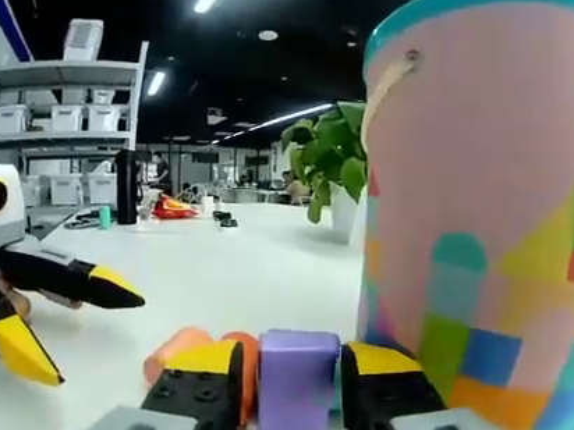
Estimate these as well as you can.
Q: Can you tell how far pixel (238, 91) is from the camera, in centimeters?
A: 477.7 cm.
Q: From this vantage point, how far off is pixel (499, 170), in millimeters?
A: 72 mm.
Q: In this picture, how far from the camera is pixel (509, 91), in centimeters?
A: 6.5 cm.
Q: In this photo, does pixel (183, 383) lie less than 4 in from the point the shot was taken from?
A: Yes.
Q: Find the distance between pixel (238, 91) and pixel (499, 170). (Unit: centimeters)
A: 525.8 cm.
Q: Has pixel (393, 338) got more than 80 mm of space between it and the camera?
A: Yes.
